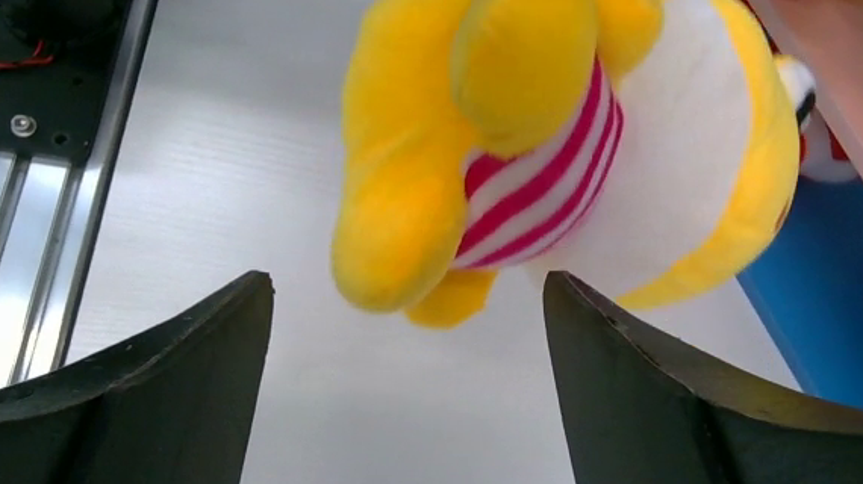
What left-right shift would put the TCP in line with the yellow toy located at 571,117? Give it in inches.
1.5 inches to the right.

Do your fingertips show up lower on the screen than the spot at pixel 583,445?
No.

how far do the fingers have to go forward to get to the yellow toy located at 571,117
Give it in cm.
2.2 centimeters.

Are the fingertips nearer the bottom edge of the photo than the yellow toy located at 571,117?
Yes.

